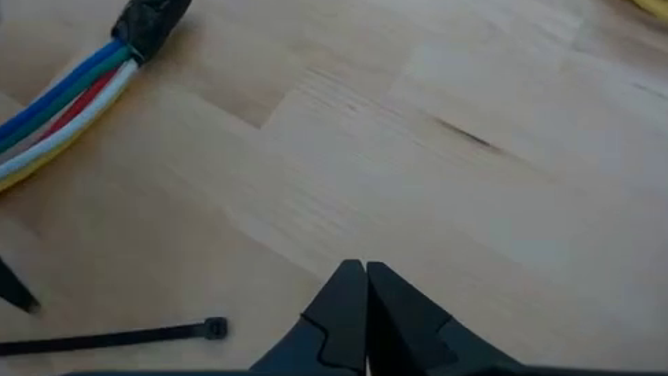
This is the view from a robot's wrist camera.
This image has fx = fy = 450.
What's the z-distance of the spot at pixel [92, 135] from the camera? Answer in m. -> About 0.192 metres
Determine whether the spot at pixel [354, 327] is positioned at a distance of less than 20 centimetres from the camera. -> Yes
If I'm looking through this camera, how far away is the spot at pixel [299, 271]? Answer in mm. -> About 167 millimetres
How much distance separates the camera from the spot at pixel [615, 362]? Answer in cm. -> About 15.2 centimetres
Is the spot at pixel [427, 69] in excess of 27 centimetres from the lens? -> No
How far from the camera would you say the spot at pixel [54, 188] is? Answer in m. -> About 0.182 metres
